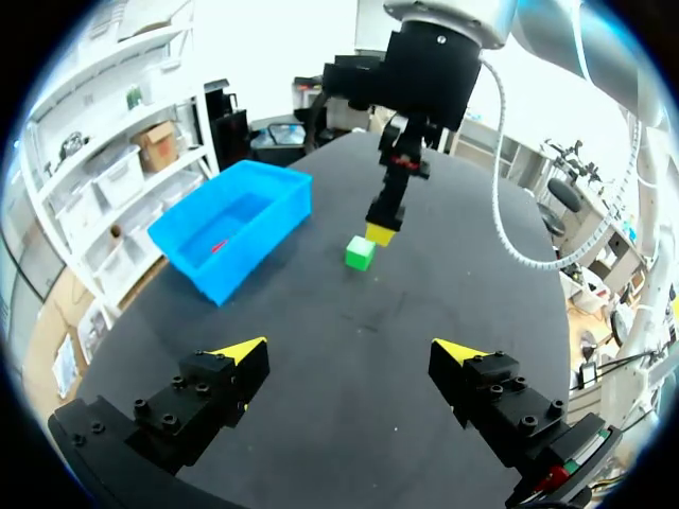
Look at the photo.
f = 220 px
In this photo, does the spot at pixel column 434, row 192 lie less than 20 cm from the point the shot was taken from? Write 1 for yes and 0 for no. 0
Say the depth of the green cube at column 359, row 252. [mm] 284 mm
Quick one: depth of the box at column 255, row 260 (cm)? 28.6 cm
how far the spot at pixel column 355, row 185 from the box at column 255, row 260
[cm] 27.1 cm
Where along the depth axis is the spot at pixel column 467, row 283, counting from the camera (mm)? 299 mm
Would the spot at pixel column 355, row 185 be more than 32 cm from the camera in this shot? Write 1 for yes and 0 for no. 1
